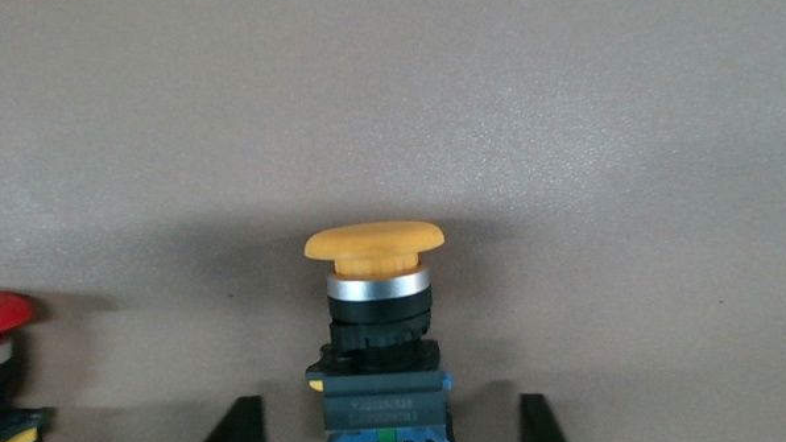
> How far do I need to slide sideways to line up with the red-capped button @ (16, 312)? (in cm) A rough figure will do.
Maybe 12 centimeters left.
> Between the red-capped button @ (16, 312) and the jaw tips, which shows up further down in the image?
The jaw tips are further down in the image.
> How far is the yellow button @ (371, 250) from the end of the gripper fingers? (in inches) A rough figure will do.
2 inches, roughly.
